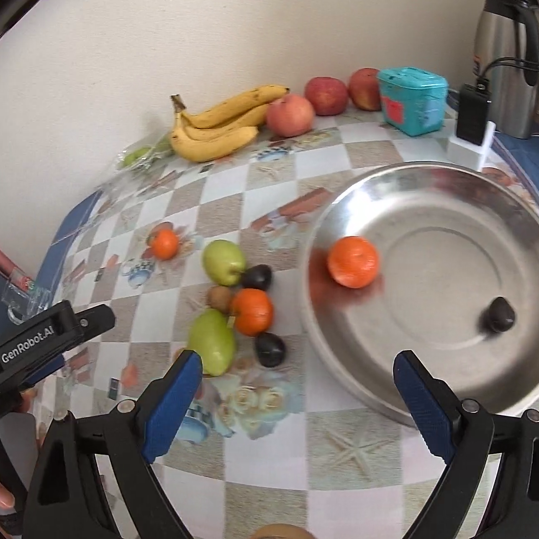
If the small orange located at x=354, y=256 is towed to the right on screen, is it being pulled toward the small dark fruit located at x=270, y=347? No.
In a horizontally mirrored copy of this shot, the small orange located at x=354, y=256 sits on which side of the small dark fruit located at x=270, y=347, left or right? Left.
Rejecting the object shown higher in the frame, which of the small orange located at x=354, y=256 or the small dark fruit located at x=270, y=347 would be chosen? The small dark fruit.
